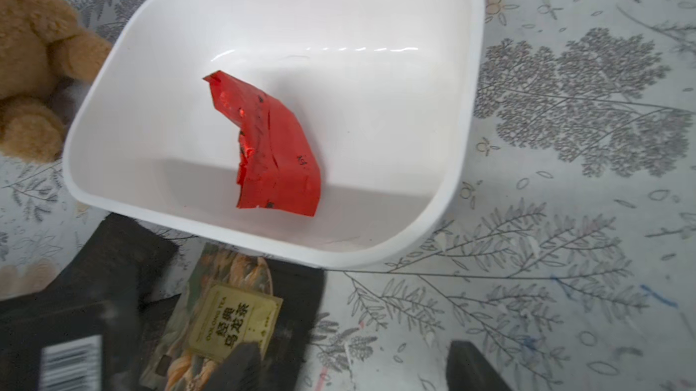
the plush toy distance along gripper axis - 22.3 centimetres
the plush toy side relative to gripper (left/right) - Left
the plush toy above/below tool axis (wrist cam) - 5.2 centimetres up
